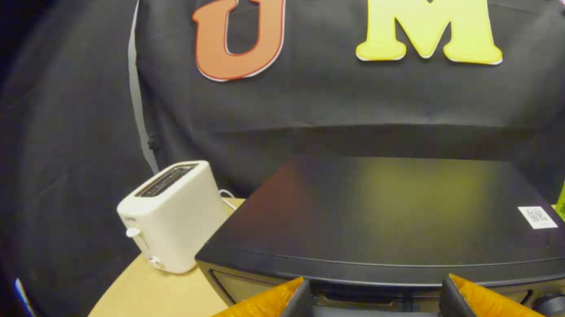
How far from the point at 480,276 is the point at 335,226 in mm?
119

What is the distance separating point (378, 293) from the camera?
132 millimetres

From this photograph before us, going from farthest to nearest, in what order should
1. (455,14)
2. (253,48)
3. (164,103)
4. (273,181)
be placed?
(164,103), (253,48), (455,14), (273,181)

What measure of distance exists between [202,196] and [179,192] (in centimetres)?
6.7

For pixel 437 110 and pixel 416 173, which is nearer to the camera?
pixel 416 173

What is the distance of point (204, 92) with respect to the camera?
2.353 ft

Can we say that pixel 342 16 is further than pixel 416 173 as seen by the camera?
Yes

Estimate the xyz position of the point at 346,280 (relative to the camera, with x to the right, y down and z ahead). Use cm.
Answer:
(3.4, 8.6, 14.1)

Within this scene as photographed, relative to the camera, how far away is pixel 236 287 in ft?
0.65

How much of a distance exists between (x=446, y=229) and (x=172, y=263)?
0.45 meters

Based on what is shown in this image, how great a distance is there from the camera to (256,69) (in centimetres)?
64.1

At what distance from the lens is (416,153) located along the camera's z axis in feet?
1.75

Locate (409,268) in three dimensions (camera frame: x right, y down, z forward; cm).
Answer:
(7.5, 8.0, 13.5)

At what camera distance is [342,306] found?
5.78 inches

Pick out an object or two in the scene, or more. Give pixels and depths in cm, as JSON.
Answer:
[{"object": "round knob", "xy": [552, 304], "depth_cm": 7.4}, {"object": "white toaster", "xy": [172, 213], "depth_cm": 41.6}, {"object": "toaster oven", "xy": [396, 229], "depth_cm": 17.7}]

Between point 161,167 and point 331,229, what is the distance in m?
0.84

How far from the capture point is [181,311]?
0.34 m

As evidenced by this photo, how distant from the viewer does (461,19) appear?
418 mm
